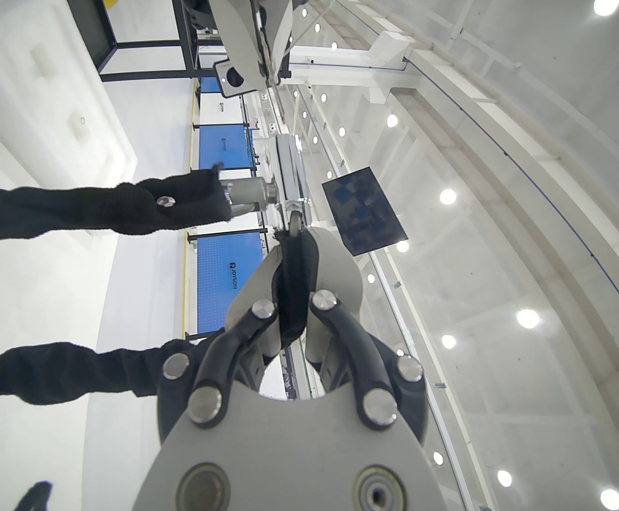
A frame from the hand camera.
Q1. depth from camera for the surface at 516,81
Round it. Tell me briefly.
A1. Somewhere near 10 feet.

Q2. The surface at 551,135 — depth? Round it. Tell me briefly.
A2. 9 feet.

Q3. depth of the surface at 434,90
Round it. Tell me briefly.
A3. That's 12 feet.

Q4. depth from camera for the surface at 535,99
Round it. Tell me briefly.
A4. I'd estimate 9 feet.

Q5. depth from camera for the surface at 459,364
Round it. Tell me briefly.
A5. Close to 11 feet.

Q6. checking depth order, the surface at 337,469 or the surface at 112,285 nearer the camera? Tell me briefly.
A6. The surface at 337,469 is closer to the camera.

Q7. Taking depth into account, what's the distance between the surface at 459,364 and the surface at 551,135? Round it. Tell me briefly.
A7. Approximately 11 feet.

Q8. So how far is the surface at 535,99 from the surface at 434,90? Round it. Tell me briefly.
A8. About 5 feet, straight-line.

